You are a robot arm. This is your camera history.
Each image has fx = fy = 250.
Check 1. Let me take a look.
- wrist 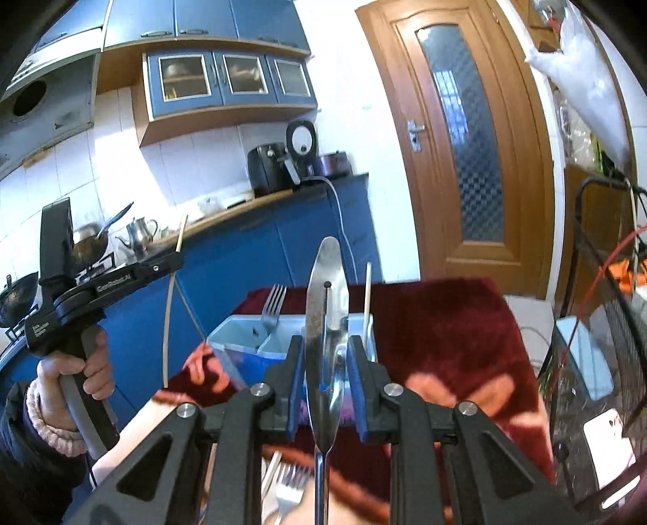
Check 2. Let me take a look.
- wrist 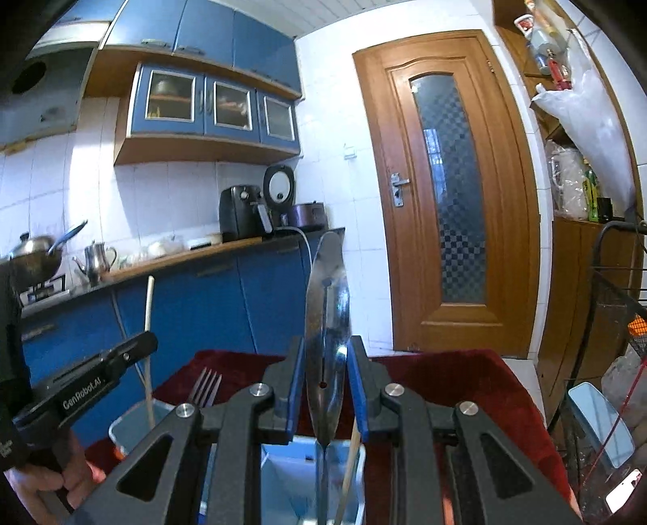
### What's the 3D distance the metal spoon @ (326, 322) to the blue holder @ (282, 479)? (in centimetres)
12.8 centimeters

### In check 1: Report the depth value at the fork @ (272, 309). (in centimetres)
29.1 centimeters

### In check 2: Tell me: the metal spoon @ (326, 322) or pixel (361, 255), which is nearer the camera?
the metal spoon @ (326, 322)

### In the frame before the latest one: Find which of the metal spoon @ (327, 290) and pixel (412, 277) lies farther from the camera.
pixel (412, 277)

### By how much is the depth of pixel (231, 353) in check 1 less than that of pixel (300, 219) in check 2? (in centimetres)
108.7 centimeters

